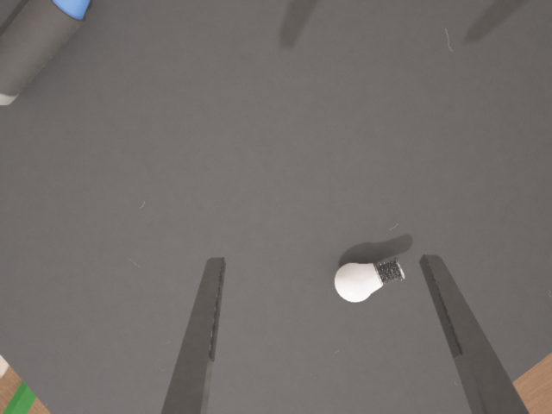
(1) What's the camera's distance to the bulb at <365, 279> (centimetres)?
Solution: 21.6 cm
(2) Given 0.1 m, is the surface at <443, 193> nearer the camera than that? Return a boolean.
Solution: False
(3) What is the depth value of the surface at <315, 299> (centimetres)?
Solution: 26.4 cm
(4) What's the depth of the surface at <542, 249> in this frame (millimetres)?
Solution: 228 mm
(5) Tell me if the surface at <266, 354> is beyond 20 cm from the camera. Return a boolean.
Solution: True
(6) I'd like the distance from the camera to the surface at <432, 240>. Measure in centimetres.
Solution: 22.2 cm
